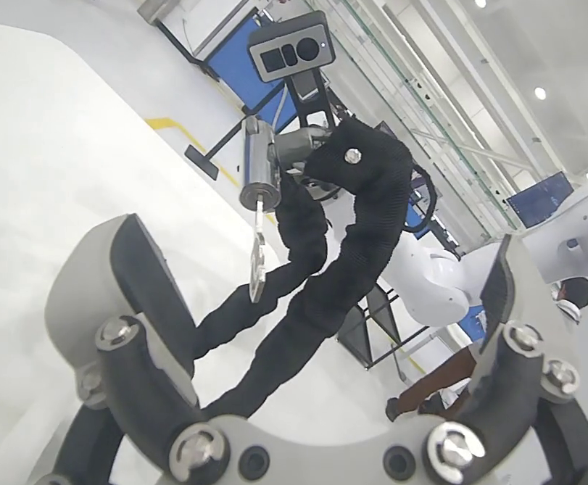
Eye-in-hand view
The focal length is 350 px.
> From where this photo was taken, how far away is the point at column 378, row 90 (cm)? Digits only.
497.7
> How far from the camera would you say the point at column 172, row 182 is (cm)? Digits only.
60.8
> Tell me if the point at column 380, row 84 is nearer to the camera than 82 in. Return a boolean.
False
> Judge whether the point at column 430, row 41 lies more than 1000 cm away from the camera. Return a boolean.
False
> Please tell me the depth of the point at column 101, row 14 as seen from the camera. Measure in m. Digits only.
2.992
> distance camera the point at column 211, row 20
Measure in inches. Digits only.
154.9
